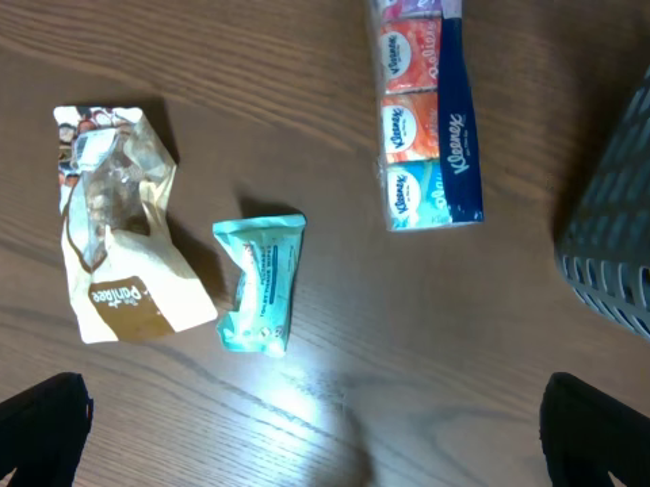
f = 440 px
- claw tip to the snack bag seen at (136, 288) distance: 31.6 centimeters
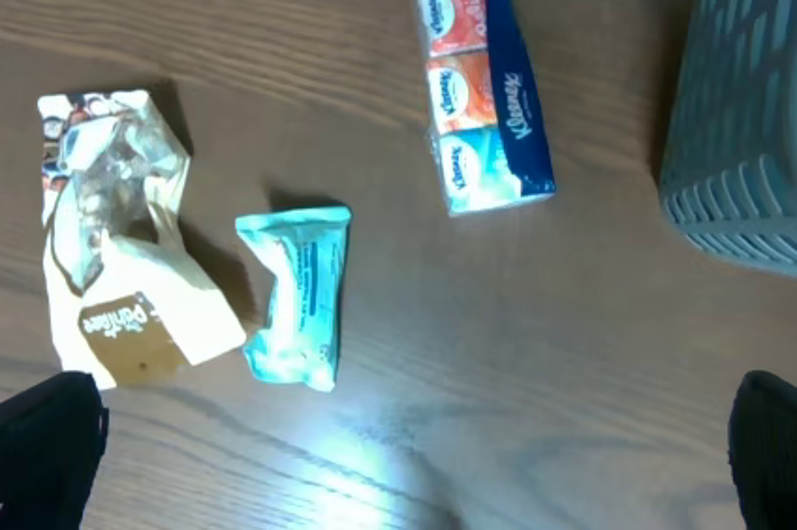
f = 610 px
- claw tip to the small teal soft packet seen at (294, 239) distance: 32.7 centimeters
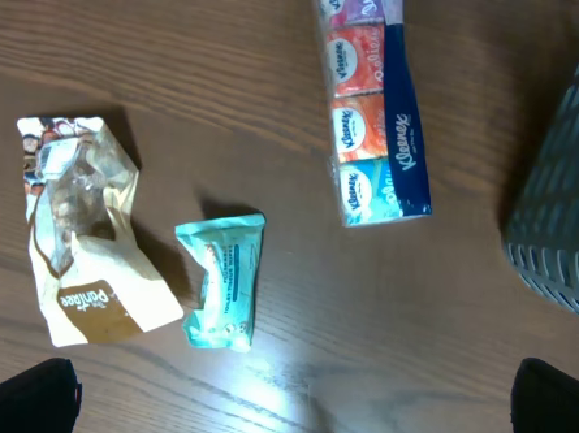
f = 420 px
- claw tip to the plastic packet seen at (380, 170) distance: 27.6 centimeters
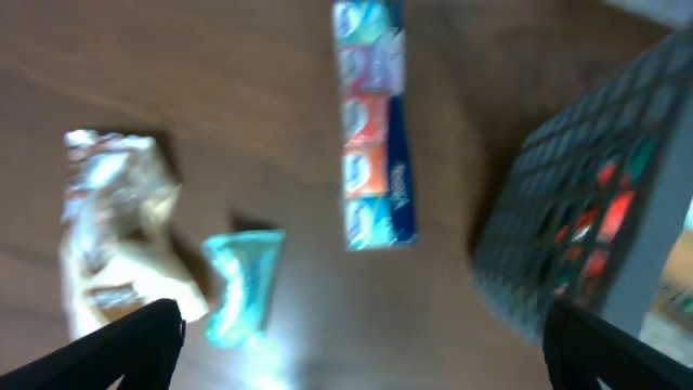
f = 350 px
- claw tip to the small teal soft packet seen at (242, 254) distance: 28.8 centimeters
